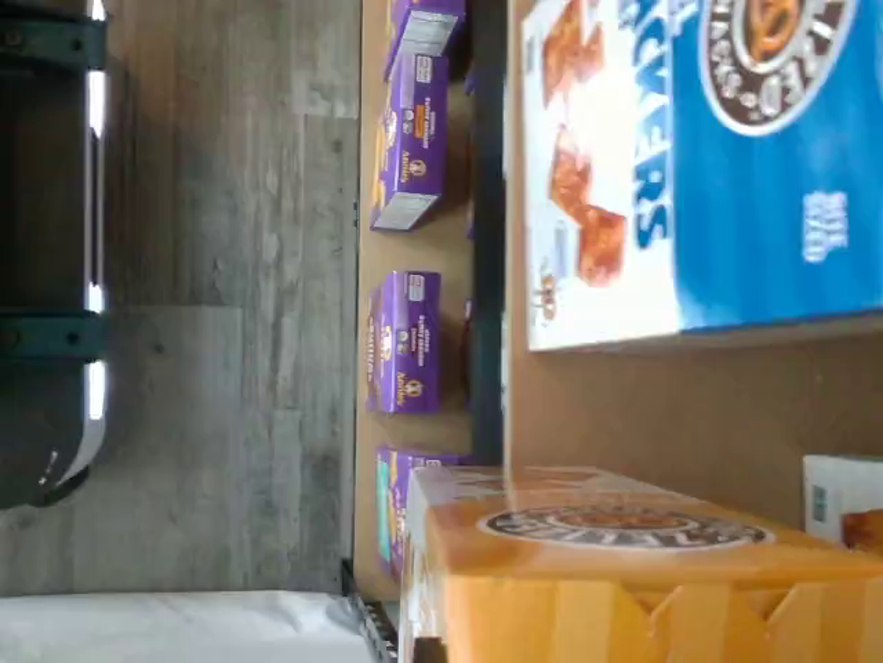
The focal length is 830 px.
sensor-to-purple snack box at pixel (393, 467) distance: 0.87 meters.
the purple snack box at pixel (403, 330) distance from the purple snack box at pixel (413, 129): 0.20 meters.
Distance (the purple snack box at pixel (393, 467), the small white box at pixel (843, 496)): 0.57 meters.
